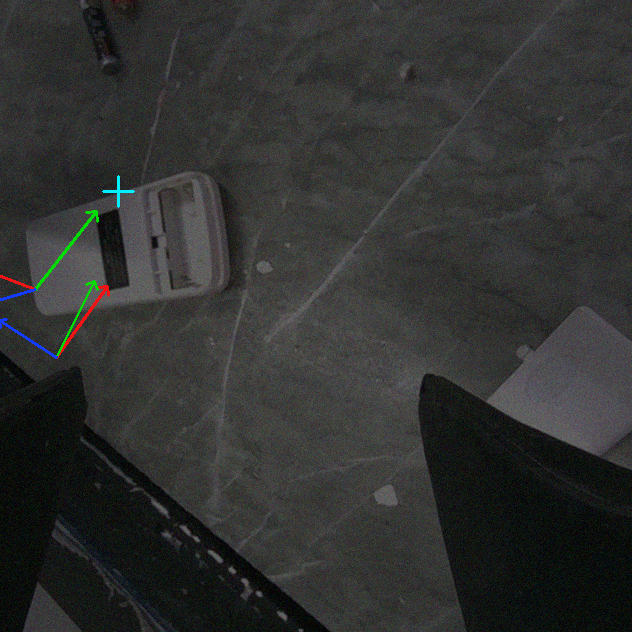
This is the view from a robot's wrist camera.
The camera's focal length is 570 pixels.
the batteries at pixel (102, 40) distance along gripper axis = 20.1 cm
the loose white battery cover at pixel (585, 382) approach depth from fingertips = 1.7 cm
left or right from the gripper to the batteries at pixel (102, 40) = Left
